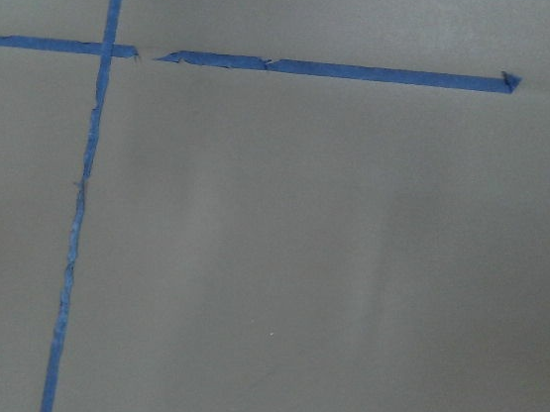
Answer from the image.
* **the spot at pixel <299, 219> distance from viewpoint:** 13 in
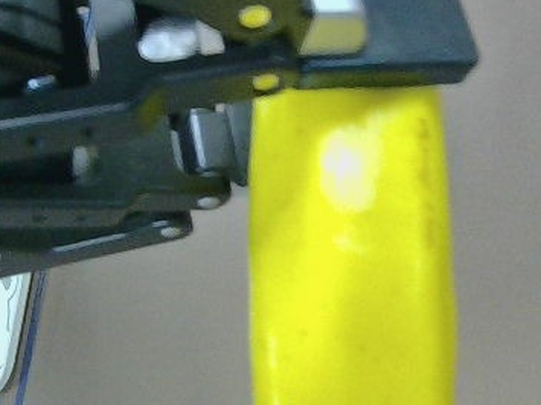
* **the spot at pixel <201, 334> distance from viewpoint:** 17 in
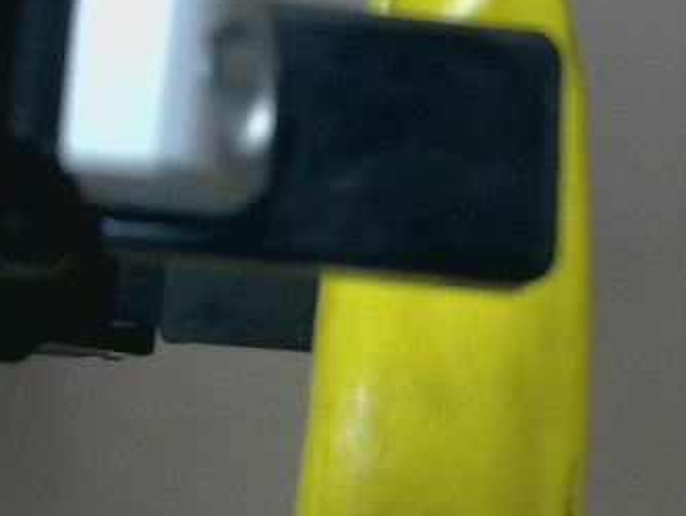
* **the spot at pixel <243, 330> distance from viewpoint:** 5 in
